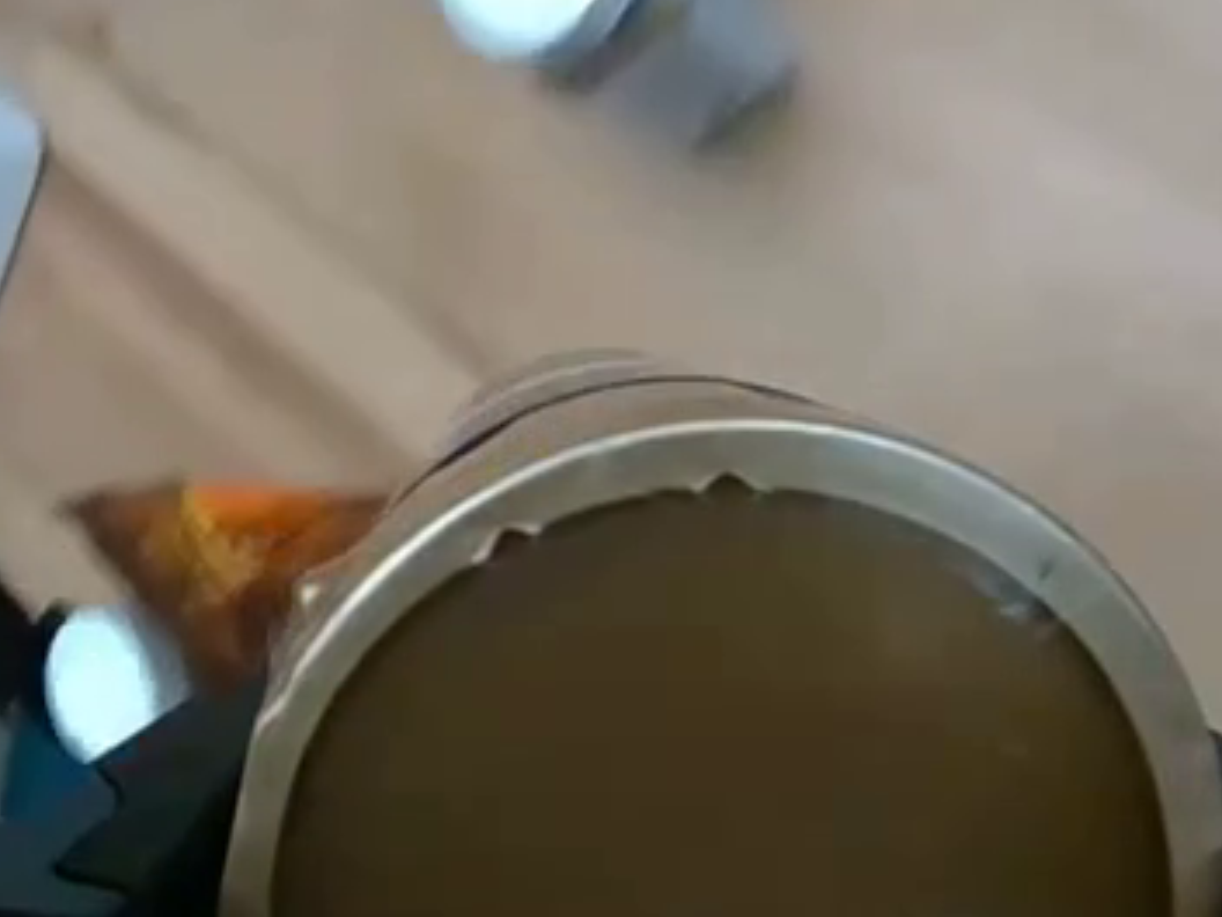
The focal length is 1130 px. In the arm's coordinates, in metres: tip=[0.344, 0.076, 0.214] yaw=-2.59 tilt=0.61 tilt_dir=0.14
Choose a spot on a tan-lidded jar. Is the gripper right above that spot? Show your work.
Tan-lidded jar: at (713, 804)
Spot straight below the gripper: (1055, 462)
Gap right in the image ~ 0.020 m, after correcting for the viewing angle (in raw pixels, the point is left of the landing spot)
Gap up in the image ~ 0.002 m
Image right, in the arm's axes = (cos(yaw), sin(yaw)) = (cos(-2.59), sin(-2.59)) = (-0.852, -0.524)
Image up, in the arm's axes = (-sin(yaw), cos(yaw)) = (0.524, -0.852)
Move = gap right * image right + gap up * image up = 0.020 * (-0.852, -0.524) + 0.002 * (0.524, -0.852) = (-0.016, -0.012) m
Target = tip + move = (0.344, 0.076) + (-0.016, -0.012) = (0.328, 0.064) m
Distance to move = sqrt((-0.016)**2 + (-0.012)**2) = 0.02000 m
Lined up (within 0.02 m)? 0.02000 >= 0.02, so no
